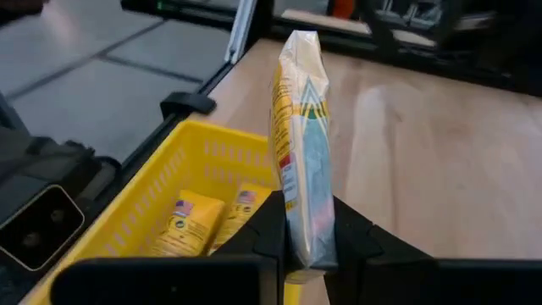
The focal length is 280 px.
Question: I need the depth offset of the point at (150, 75) relative to the point at (331, 251), please. No need to be exact.
Answer: About 155 centimetres.

Question: how about the yellow-orange packet seen at (298, 145), is it farther than 6 centimetres from the camera
Reply YES or NO.
Answer: YES.

Question: Which of these is closer to the viewer: the point at (345, 177) or the point at (373, 282)?
Answer: The point at (373, 282).

